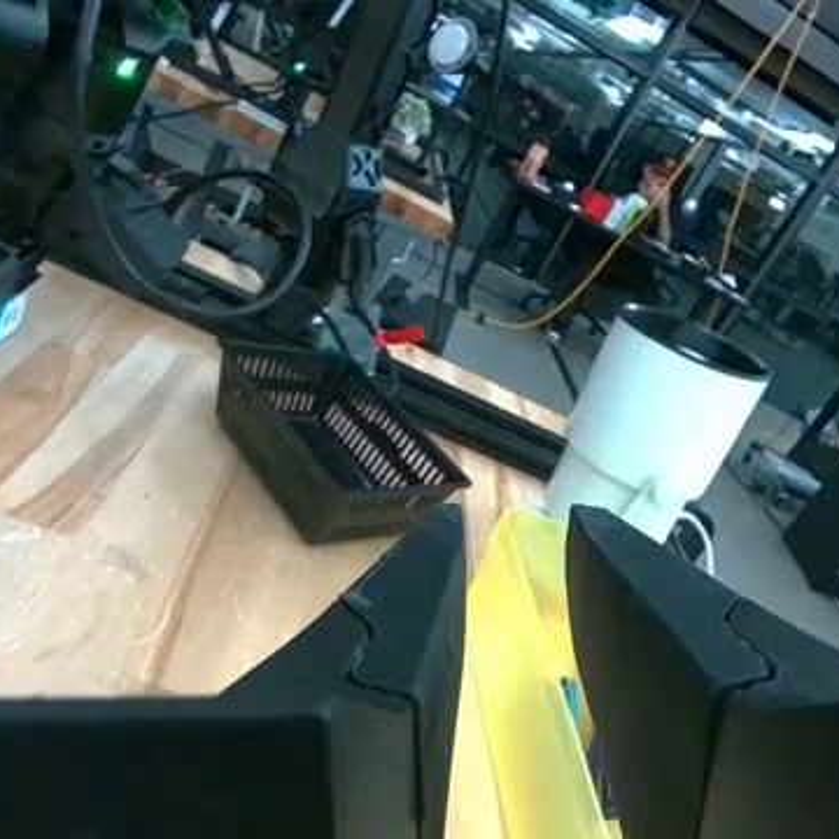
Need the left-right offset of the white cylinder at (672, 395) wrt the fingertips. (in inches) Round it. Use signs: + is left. -5
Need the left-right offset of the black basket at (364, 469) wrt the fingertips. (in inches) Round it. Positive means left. +3
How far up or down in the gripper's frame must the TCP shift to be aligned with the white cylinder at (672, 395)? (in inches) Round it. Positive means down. +4
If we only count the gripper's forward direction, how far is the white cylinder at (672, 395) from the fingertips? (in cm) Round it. 34
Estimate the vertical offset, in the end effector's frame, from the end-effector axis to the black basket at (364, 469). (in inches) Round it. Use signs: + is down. +6
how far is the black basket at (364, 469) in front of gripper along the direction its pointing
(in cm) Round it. 38
